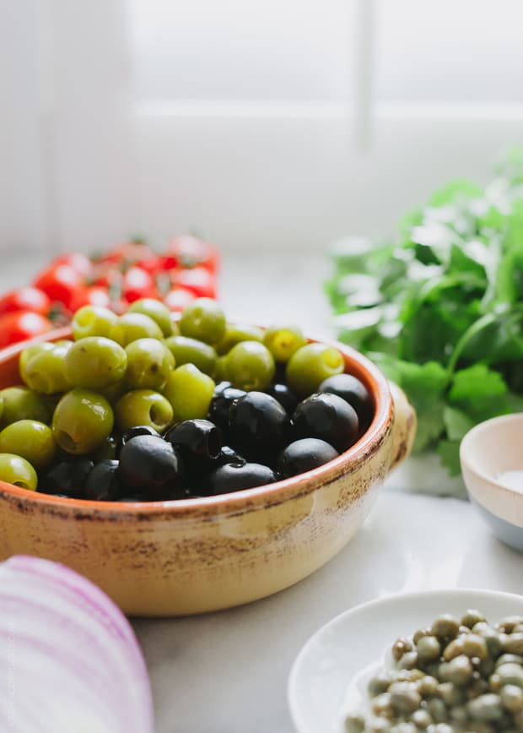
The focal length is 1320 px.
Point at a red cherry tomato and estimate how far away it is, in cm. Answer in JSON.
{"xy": [127, 252], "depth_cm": 68.0}
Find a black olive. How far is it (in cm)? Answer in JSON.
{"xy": [238, 478], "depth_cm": 37.6}
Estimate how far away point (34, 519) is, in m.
0.366
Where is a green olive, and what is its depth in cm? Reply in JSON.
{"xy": [82, 421], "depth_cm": 39.3}
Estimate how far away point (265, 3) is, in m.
0.747
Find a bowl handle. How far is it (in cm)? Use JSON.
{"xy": [401, 426], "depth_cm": 43.7}
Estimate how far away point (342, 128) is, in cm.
76.8
